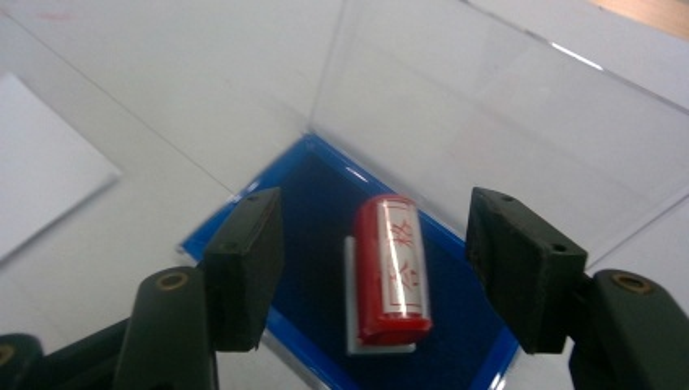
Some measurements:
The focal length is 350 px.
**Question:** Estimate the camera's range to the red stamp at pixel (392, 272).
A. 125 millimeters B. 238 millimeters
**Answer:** A

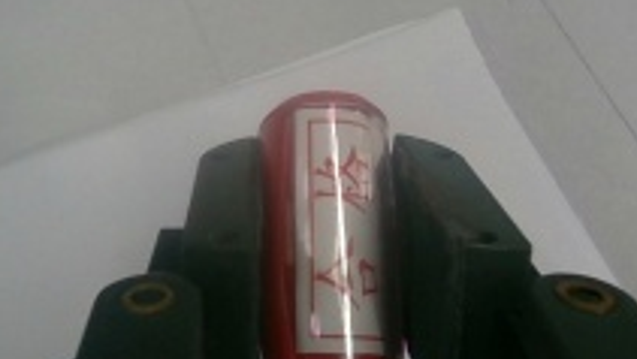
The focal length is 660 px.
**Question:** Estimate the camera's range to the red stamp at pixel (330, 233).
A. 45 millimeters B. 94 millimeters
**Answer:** B

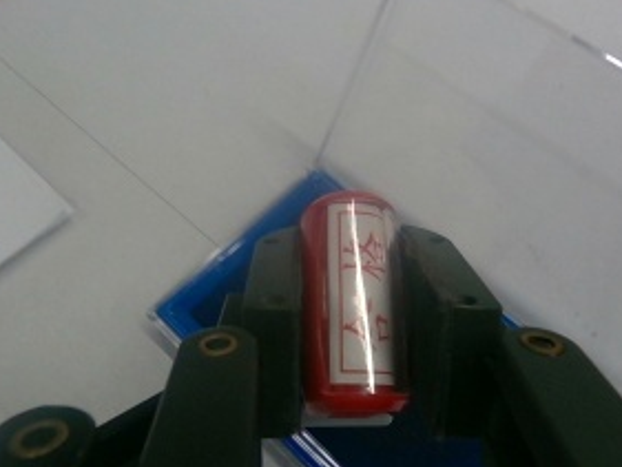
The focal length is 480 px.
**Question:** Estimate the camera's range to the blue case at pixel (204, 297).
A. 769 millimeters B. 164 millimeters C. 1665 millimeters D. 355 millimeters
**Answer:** B

